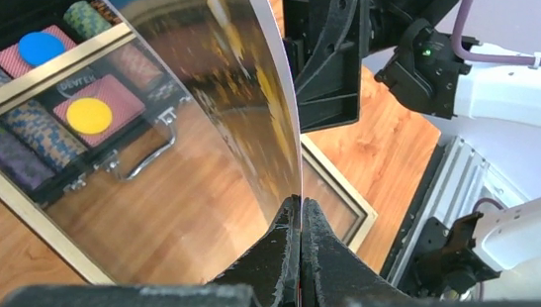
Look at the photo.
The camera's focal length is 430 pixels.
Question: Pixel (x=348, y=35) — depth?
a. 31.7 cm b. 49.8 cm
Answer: a

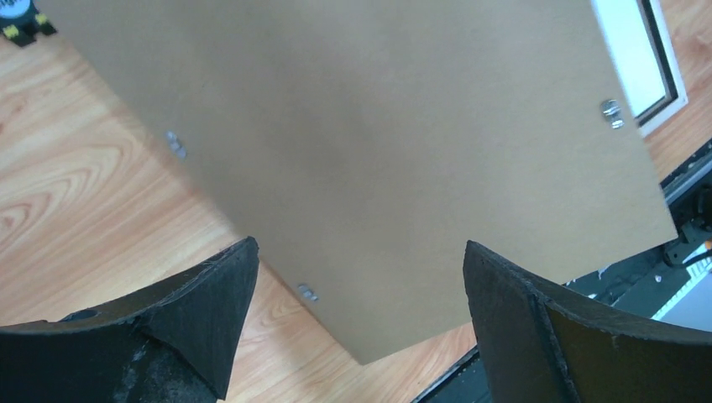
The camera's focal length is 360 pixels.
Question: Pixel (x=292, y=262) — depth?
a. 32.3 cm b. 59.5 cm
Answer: a

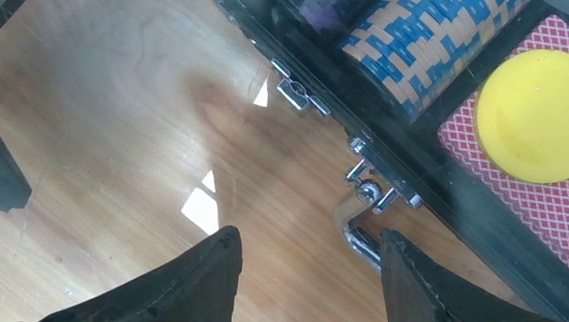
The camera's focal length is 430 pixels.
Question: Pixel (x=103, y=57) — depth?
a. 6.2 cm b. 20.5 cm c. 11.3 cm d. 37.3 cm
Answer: b

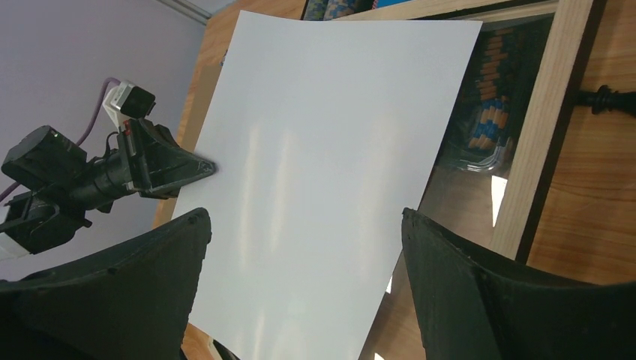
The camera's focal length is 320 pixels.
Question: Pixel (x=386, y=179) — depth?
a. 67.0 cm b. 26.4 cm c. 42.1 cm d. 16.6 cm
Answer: b

